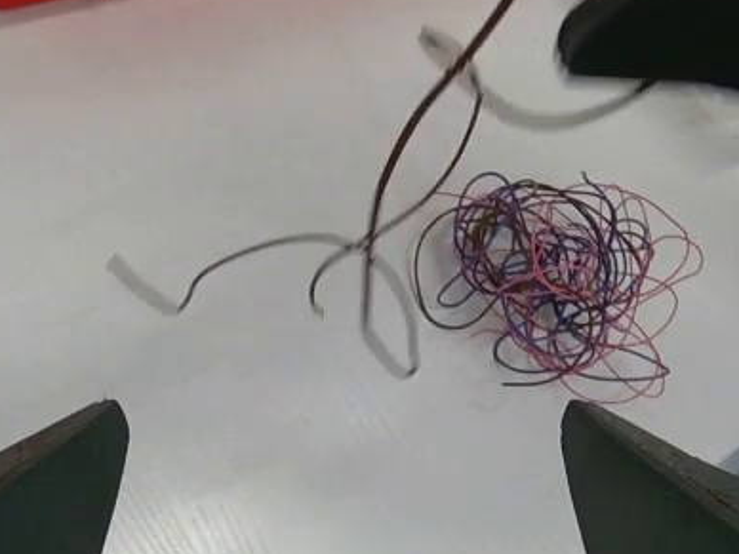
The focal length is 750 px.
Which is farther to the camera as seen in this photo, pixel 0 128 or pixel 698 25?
pixel 0 128

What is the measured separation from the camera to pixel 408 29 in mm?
518

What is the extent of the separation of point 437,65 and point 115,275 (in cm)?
26.3

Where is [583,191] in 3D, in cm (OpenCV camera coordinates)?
(14.0, -5.6, 51.3)

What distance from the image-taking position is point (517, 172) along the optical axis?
502 mm

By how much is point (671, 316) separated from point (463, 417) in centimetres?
17.9

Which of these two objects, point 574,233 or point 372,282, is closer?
point 372,282

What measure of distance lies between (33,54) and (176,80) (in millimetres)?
76

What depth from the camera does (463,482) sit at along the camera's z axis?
0.397 meters

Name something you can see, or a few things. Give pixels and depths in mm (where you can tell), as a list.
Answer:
- brown strand [395,157]
- knot [555,273]: 451 mm

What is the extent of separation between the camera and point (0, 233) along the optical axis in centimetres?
36.0

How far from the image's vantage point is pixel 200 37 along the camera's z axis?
17.78 inches

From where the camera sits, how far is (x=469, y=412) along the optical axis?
16.38 inches

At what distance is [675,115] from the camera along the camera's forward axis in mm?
588

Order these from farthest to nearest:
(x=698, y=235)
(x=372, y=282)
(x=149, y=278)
1. (x=698, y=235)
2. (x=372, y=282)
3. (x=149, y=278)

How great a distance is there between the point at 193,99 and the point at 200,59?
2.9 cm

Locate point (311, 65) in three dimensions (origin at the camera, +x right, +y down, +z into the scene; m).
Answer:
(-0.040, -0.130, 0.473)

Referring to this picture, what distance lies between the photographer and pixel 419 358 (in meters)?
0.418
